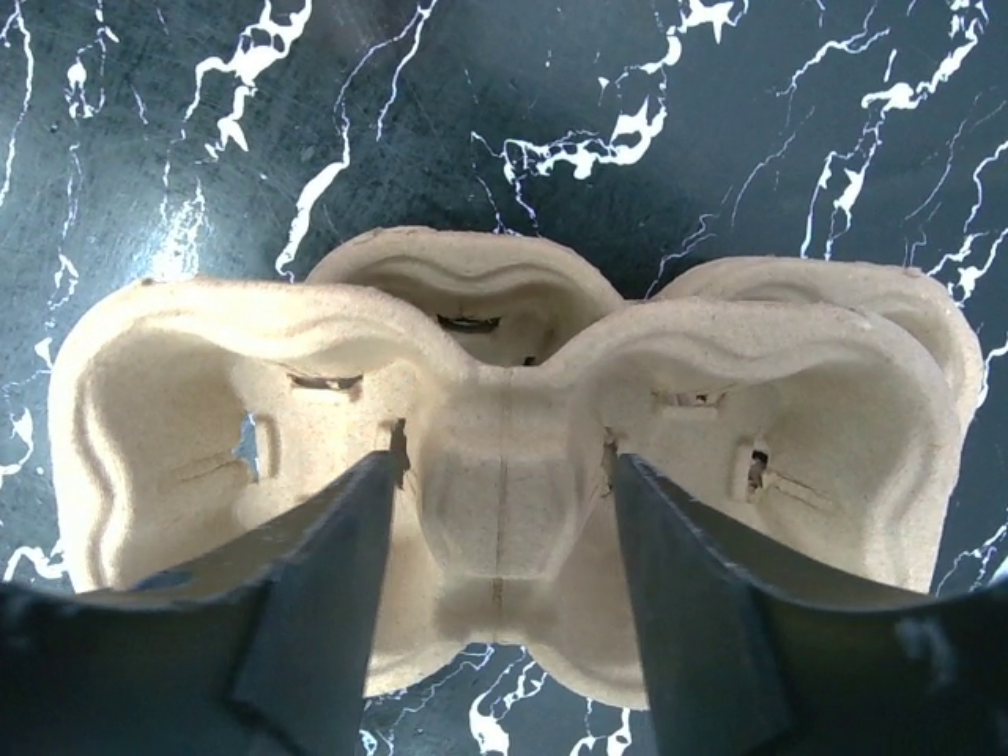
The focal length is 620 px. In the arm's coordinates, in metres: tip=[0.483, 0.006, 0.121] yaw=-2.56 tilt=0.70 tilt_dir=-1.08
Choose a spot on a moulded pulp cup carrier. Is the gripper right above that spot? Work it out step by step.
Moulded pulp cup carrier: at (191, 427)
Spot straight below the gripper: (502, 464)
Gap right in the picture: about -0.082 m
Gap up in the picture: about 0.007 m
Picture right, in the arm's axes = (cos(yaw), sin(yaw)) = (cos(-2.56), sin(-2.56)) = (-0.836, -0.549)
Picture up, in the arm's axes = (-sin(yaw), cos(yaw)) = (0.549, -0.836)
Move = gap right * picture right + gap up * picture up = -0.082 * (-0.836, -0.549) + 0.007 * (0.549, -0.836) = (0.072, 0.039) m
New position = tip + move = (0.483, 0.006) + (0.072, 0.039) = (0.555, 0.045) m
Length of the move = sqrt(0.072^2 + 0.039^2) = 0.082 m
Lined up (within 0.02 m)? 0.082 >= 0.02, so no
